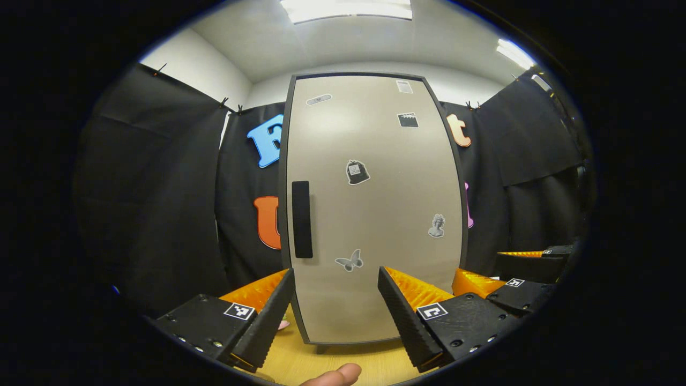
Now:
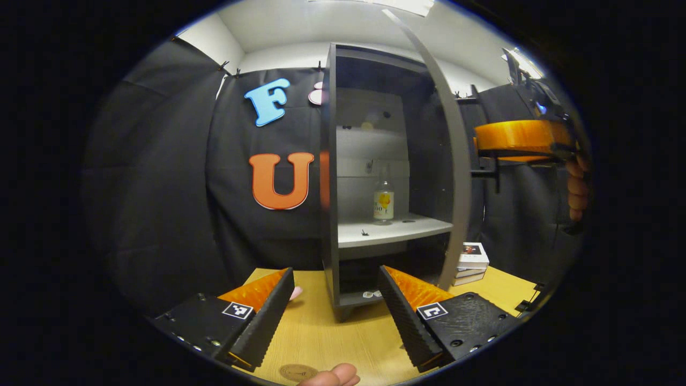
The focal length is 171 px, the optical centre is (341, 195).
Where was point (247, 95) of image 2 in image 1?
[249, 134]
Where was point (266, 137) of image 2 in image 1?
[268, 179]
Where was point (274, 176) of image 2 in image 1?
[276, 218]
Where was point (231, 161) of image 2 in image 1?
[238, 201]
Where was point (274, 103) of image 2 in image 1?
[274, 142]
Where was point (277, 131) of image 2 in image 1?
[277, 172]
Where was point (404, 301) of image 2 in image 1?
on the gripper
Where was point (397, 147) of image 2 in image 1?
hidden
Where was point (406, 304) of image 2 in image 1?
on the gripper
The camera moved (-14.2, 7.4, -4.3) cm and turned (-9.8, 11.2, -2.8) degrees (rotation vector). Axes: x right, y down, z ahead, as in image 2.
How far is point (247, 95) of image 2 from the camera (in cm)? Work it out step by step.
In image 1: (249, 134)
Lens distortion: too large to triangulate
Estimated depth ≈ 69.9 cm
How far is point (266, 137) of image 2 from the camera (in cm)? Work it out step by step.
In image 1: (268, 179)
Lens distortion: too large to triangulate
Estimated depth ≈ 74.0 cm
